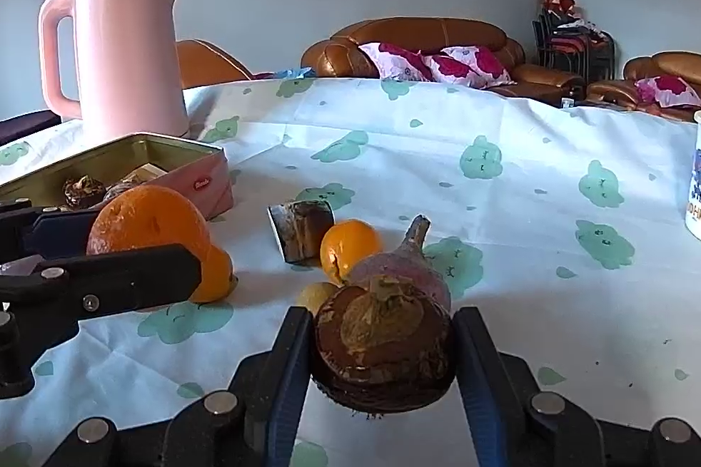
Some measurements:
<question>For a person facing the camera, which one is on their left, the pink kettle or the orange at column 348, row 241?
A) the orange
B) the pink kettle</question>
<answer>A</answer>
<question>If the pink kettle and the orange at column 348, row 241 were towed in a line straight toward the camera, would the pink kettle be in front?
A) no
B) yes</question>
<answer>A</answer>
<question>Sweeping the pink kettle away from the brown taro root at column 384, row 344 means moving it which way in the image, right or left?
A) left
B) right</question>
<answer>A</answer>
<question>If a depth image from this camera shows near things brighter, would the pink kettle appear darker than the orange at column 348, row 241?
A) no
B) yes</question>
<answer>B</answer>
